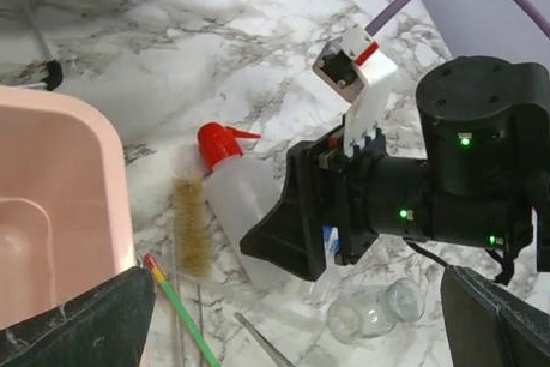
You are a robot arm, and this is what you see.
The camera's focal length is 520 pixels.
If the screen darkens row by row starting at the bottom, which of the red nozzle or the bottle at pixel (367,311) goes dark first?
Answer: the bottle
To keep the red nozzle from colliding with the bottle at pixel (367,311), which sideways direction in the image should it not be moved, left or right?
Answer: right
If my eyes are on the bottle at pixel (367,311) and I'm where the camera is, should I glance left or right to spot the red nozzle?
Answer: left
